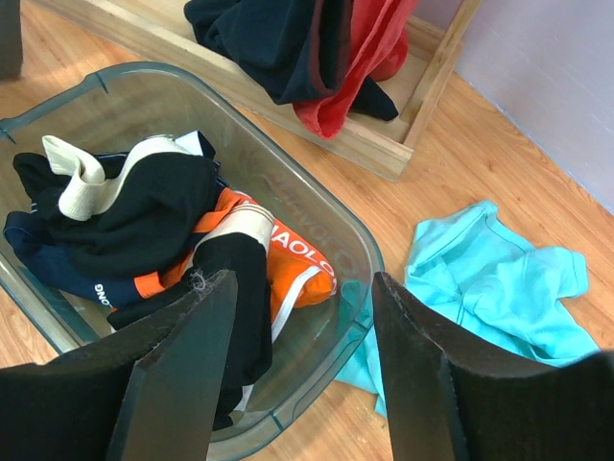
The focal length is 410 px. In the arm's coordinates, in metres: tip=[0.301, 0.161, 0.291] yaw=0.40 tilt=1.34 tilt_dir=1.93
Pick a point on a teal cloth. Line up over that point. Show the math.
Teal cloth: pixel (492, 282)
Where the gripper would land: (266, 369)
Offset right in the image ≈ 0.225 m
Offset up in the image ≈ 0.091 m
Image right, in the arm's axes = (cos(yaw), sin(yaw)) = (cos(0.40), sin(0.40)) = (0.921, 0.389)
Image up, in the arm's axes = (-sin(yaw), cos(yaw)) = (-0.389, 0.921)
Move = offset right · image right + offset up · image up = 0.225 · (0.921, 0.389) + 0.091 · (-0.389, 0.921) = (0.172, 0.171) m
Target = tip + move = (0.301, 0.161) + (0.172, 0.171) = (0.473, 0.332) m
Length of the move = √(0.172² + 0.171²) = 0.243 m
Already lined up (within 0.02 m)? 0.243 ≥ 0.02, so no
